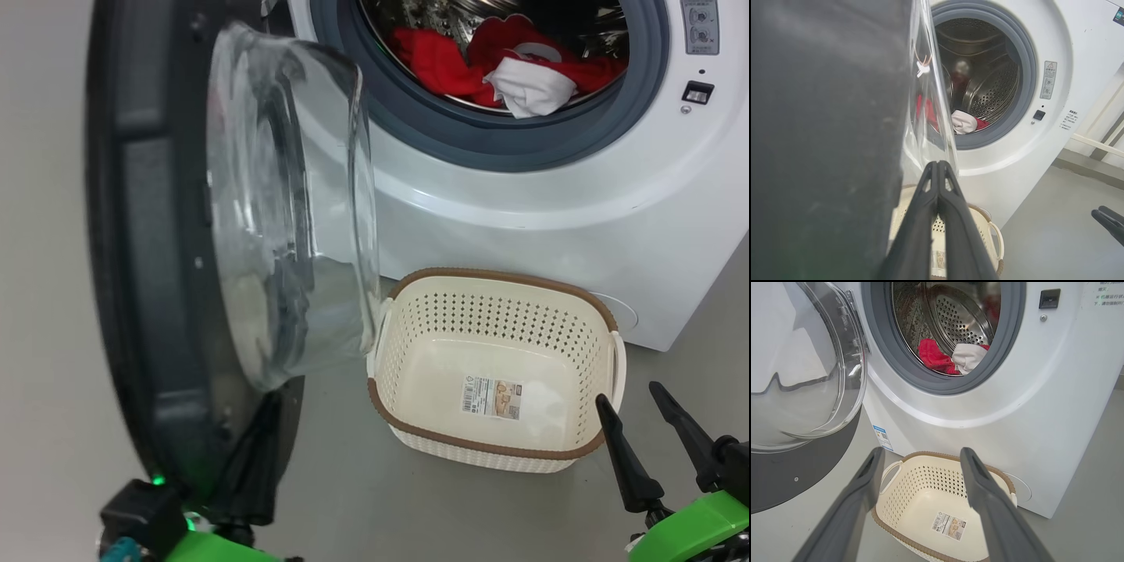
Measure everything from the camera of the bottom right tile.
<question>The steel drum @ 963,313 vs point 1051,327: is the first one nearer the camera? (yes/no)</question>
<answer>no</answer>
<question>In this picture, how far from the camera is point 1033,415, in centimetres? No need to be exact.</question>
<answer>33 cm</answer>
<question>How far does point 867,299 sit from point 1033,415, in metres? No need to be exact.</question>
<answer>0.40 m</answer>
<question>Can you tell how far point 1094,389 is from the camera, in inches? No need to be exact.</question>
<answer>10 in</answer>
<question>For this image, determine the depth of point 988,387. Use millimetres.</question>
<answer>364 mm</answer>
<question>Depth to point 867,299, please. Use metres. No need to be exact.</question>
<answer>0.39 m</answer>
